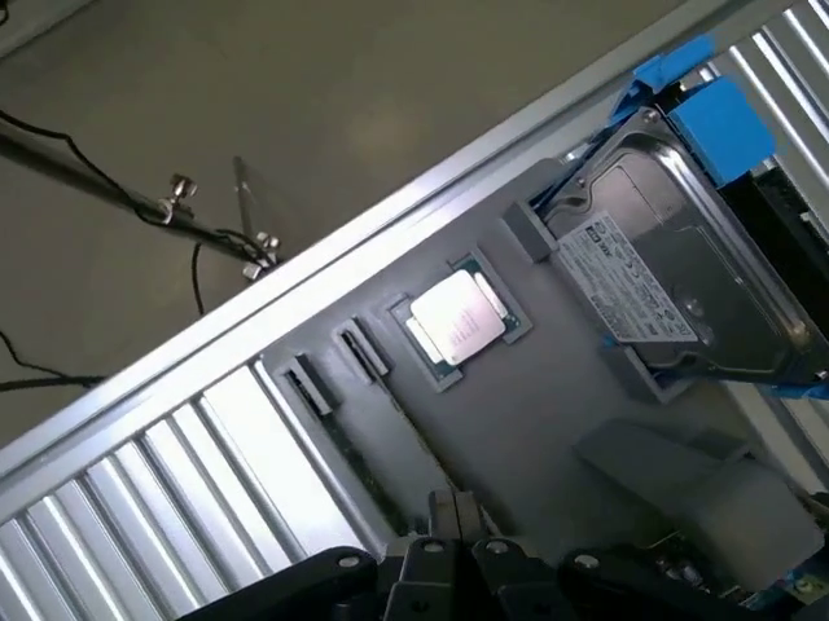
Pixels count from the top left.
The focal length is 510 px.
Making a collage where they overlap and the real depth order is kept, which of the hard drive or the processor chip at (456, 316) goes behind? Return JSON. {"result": "the processor chip"}
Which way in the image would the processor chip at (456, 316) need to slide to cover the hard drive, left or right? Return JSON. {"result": "right"}
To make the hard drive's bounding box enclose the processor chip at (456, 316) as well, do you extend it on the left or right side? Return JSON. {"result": "left"}
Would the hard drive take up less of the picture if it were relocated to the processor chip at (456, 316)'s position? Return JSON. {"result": "yes"}
